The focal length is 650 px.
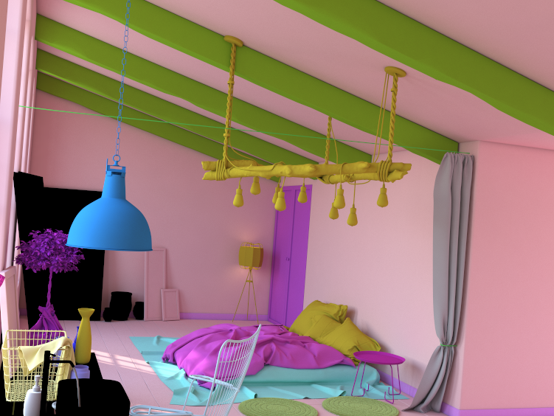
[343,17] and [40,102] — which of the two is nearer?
[343,17]

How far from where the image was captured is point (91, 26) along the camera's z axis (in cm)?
737

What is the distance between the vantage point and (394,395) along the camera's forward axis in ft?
25.0

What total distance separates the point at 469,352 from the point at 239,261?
5.85 m

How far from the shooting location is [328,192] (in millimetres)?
10340

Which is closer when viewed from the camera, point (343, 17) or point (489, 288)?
point (343, 17)

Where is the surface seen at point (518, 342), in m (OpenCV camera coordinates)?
(2.61, 1.45, 7.10)

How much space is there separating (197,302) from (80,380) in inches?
334

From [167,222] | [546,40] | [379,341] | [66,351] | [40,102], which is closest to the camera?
[66,351]

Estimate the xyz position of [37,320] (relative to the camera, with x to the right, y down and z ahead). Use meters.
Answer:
(-2.17, 1.02, 5.88)

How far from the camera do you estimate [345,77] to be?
20.8 ft

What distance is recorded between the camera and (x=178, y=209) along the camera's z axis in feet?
39.0

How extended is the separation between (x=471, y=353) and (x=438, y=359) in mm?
345

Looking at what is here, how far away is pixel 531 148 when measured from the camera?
281 inches

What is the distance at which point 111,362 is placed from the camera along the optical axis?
8145 mm

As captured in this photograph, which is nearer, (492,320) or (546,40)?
(546,40)

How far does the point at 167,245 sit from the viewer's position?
38.8 ft

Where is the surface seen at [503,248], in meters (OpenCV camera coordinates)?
(2.41, 0.43, 7.02)

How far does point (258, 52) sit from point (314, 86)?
667 millimetres

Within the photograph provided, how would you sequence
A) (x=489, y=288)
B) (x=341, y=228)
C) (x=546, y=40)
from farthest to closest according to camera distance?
(x=341, y=228), (x=489, y=288), (x=546, y=40)

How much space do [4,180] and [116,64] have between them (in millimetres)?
3973

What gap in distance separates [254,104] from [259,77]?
203 cm

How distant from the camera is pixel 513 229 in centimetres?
706
